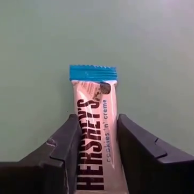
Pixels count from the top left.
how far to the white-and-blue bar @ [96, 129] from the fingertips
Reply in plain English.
The straight-line distance between the gripper tips and the white-and-blue bar @ [96, 129] is 0.4 in.
